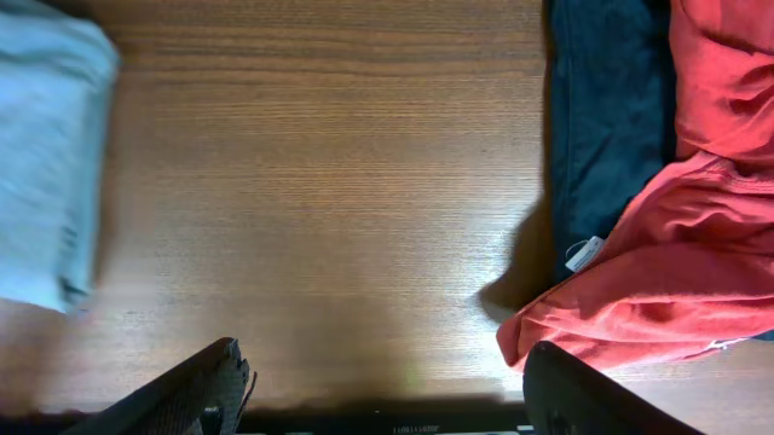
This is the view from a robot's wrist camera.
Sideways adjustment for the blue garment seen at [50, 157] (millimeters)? 237 millimeters left
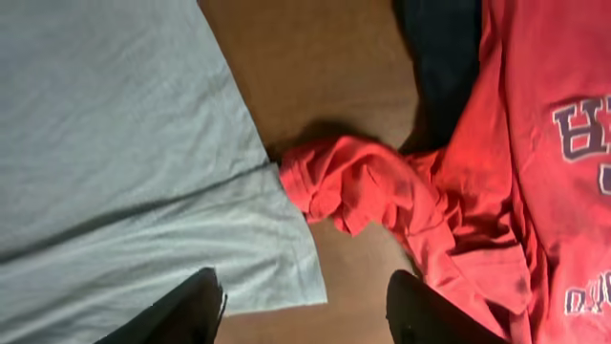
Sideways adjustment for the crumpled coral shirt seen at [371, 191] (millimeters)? 55 millimeters right
